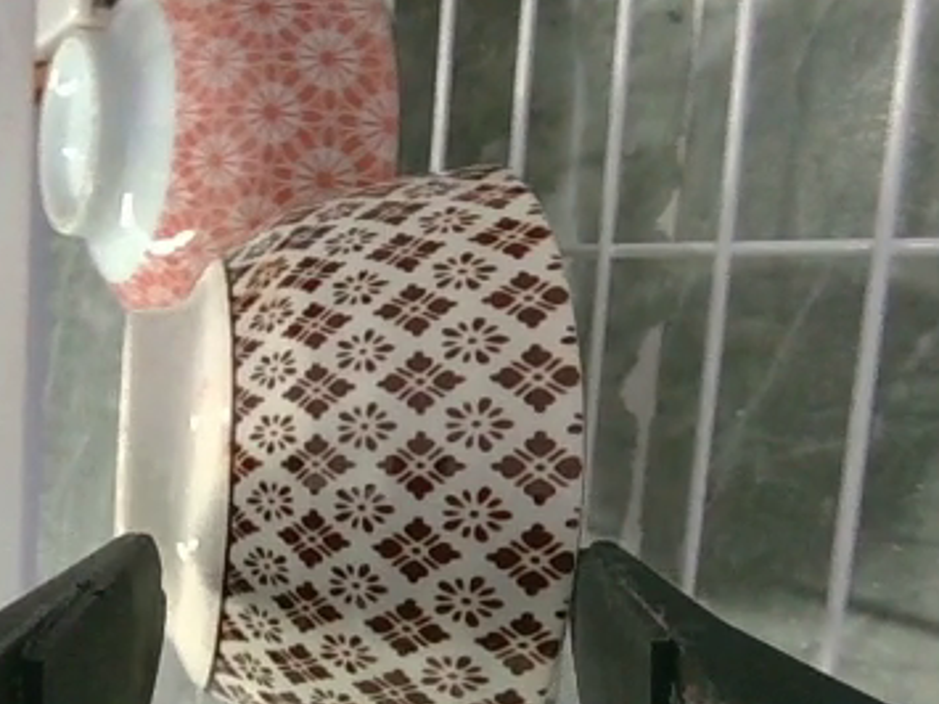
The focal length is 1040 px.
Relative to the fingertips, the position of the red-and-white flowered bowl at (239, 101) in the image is higher.
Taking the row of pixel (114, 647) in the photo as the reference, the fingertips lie above it.
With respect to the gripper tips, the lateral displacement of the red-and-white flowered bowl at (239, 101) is 3 cm left.
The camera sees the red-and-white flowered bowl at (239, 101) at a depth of 22 cm.
